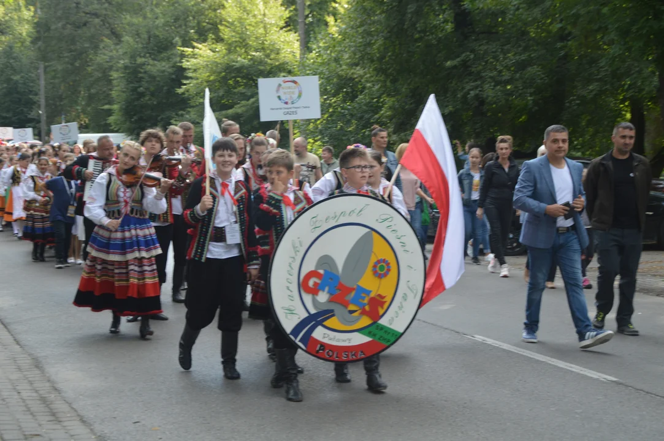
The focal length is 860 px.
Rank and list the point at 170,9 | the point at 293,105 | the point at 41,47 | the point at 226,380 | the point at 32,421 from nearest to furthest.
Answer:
the point at 32,421 < the point at 226,380 < the point at 293,105 < the point at 170,9 < the point at 41,47

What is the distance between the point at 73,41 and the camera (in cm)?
5778

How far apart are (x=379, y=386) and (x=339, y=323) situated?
621 millimetres

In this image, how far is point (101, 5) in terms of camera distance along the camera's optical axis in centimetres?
5803

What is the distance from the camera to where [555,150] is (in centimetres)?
744

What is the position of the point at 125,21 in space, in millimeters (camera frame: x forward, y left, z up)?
(52250, 12580, 12150)

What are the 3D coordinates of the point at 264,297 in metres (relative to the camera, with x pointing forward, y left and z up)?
(6.18, 0.49, -0.56)

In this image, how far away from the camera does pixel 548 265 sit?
7605 mm

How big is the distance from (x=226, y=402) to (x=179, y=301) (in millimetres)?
4431

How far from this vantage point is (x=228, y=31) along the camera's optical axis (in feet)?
135

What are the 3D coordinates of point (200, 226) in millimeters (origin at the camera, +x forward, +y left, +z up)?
(6348, 973, -43)

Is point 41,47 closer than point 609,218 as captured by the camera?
No

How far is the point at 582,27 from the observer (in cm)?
1602

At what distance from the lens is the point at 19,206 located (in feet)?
61.0

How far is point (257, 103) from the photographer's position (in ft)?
128

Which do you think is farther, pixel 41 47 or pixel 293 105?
pixel 41 47

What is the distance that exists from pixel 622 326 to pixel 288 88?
581cm

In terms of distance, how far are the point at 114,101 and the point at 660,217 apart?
43.4m

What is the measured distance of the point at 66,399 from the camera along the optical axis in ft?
19.4

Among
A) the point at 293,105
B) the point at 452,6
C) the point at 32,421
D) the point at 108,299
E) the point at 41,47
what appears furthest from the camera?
the point at 41,47

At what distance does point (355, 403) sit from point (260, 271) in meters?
1.15

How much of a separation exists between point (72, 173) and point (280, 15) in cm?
3172

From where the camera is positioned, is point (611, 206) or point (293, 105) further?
point (293, 105)
